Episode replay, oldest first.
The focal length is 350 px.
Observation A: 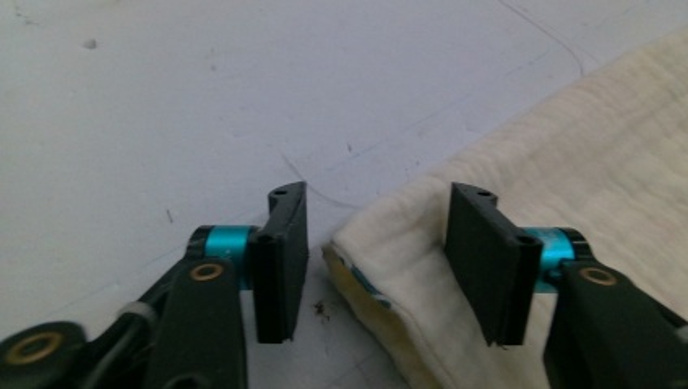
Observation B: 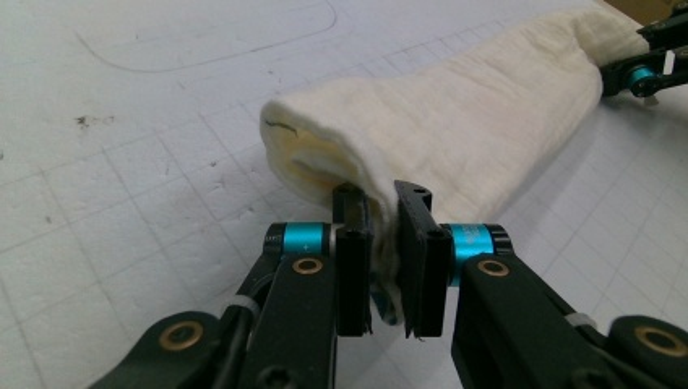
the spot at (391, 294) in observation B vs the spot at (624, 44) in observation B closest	the spot at (391, 294) in observation B
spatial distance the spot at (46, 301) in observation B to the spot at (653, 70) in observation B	34.4 cm
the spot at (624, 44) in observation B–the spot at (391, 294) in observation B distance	26.9 cm
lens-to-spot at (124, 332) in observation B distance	10.3 cm
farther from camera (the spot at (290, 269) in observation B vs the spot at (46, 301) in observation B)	the spot at (46, 301) in observation B
